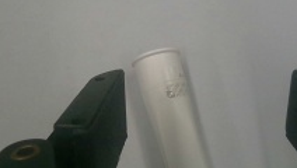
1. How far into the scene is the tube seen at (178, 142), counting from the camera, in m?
0.142
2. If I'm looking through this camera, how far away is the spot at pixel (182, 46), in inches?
7.0
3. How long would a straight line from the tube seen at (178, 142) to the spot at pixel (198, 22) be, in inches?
3.0
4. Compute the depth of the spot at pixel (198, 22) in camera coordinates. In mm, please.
182
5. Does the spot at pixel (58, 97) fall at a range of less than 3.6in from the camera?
no
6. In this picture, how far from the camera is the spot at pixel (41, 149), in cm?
6.8
